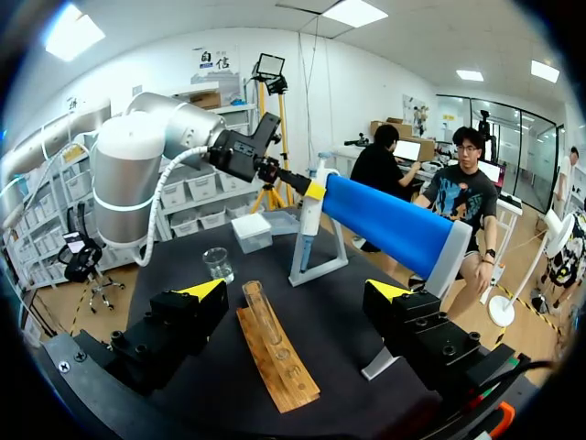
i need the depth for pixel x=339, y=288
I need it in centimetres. 42.8 cm
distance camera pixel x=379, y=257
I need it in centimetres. 165.7 cm
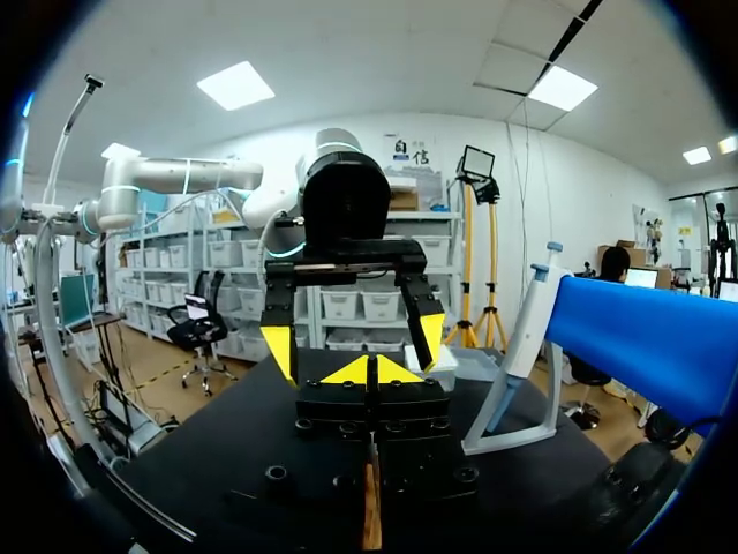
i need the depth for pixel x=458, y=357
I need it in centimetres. 57.7 cm
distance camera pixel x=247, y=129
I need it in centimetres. 236.8 cm
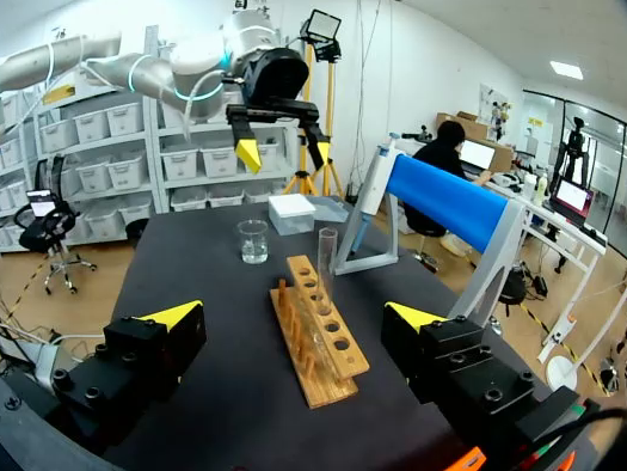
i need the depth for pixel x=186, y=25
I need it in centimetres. 147.2 cm
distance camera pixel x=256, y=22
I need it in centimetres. 32.6 cm
